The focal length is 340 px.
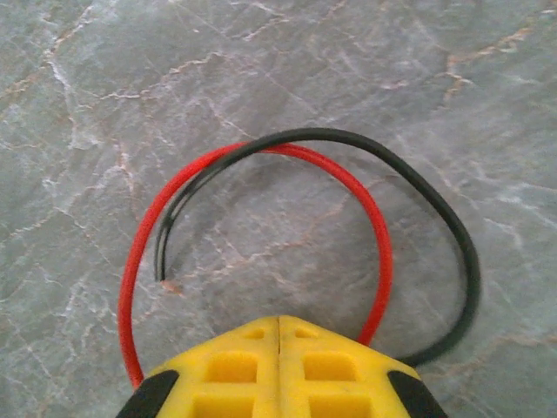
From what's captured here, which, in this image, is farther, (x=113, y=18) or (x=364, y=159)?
(x=113, y=18)

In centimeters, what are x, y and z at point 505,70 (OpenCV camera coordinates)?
(6.0, -3.6, 9.0)

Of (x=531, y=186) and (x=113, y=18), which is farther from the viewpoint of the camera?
(x=113, y=18)

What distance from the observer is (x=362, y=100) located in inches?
3.91

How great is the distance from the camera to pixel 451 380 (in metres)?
0.09

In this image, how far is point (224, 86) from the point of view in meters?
0.11

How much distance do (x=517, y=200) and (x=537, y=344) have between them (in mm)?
35

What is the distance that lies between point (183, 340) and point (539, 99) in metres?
0.12

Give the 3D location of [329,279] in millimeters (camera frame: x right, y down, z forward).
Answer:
(13, 21, 96)

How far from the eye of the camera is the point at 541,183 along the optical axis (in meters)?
0.09

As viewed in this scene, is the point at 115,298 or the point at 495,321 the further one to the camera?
the point at 115,298

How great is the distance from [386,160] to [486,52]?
0.04 m

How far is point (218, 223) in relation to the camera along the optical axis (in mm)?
107

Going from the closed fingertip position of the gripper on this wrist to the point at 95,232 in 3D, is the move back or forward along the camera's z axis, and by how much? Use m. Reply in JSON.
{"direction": "forward", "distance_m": 0.026}

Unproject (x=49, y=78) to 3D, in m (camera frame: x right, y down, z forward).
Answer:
(-0.092, -0.050, 0.133)

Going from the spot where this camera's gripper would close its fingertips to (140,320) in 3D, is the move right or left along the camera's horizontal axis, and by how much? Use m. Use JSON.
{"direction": "left", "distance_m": 0.047}

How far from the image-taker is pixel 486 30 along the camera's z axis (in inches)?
3.64

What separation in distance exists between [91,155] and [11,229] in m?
0.04

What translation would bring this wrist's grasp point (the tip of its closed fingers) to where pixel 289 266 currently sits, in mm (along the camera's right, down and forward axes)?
(2, -17, 6)

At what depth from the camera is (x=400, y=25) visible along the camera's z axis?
99 mm

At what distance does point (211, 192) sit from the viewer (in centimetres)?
10.9

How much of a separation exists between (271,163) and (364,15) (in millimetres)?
53

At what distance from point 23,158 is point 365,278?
136mm

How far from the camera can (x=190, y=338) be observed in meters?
0.10

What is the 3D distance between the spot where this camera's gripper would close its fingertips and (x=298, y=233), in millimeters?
28
